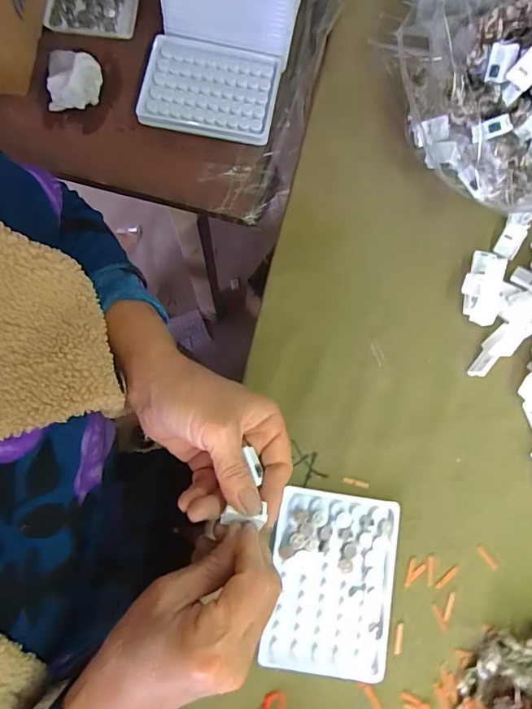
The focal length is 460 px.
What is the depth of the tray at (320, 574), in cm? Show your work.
Edges: (344, 494), (318, 675)
Actual size ~ 14.2 cm
Size in the image = sqrt((344 - 318)**2 + (675 - 494)**2) = 183 px
Distance = focal length * actual size / size in the image = 460 * 14.2 / 183 = 35.7 cm
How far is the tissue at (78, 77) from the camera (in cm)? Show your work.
Edges: (70, 50), (70, 110)
Actual size ~ 6.0 cm
Size in the image = 110 - 50 = 60 px
Distance = focal length * actual size / size in the image = 460 * 6.0 / 60 = 46.0 cm
